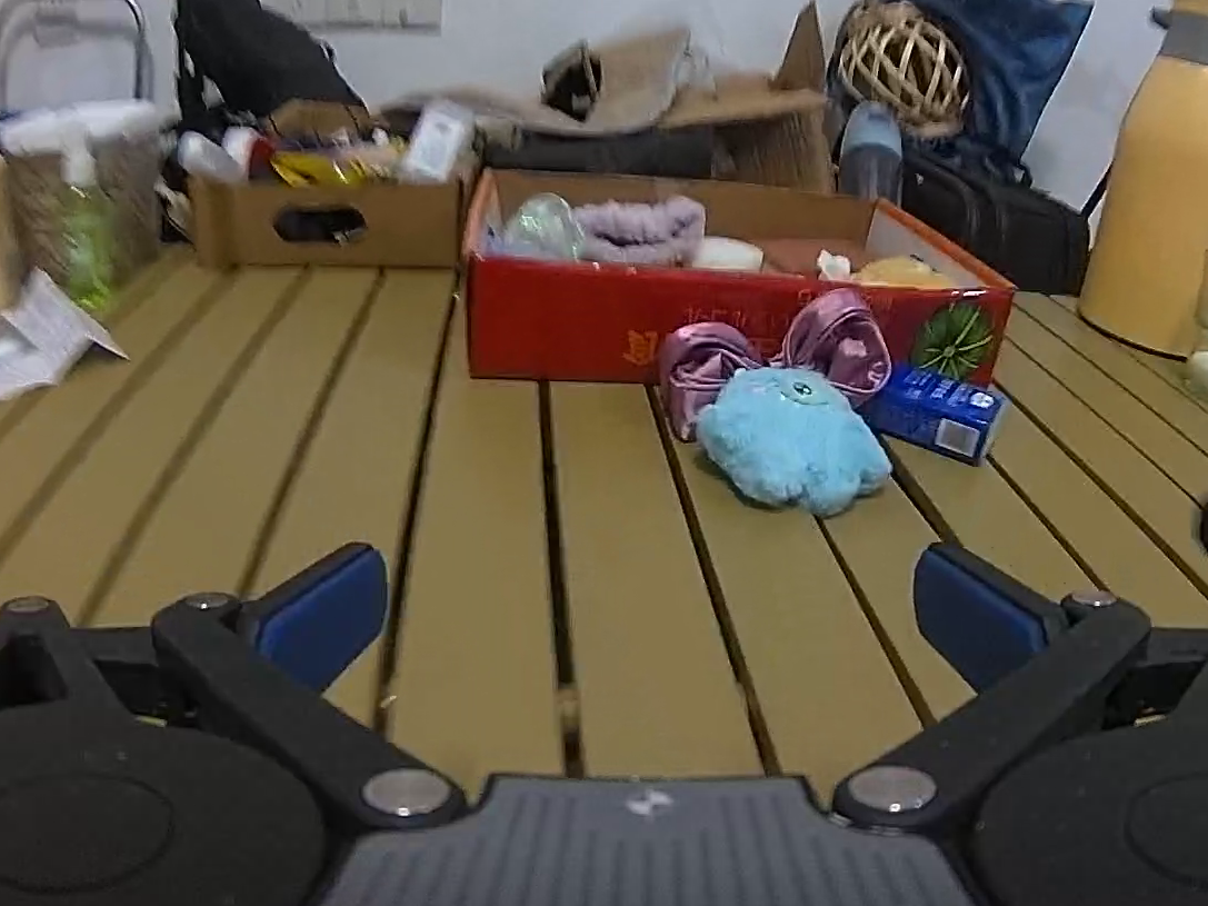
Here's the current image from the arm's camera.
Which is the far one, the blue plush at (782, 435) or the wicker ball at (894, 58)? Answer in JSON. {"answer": "wicker ball"}
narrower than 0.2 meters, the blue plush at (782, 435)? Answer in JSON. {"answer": true}
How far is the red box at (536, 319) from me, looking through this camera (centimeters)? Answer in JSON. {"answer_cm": 43.6}
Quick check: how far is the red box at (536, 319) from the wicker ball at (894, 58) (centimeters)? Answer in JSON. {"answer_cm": 80.9}
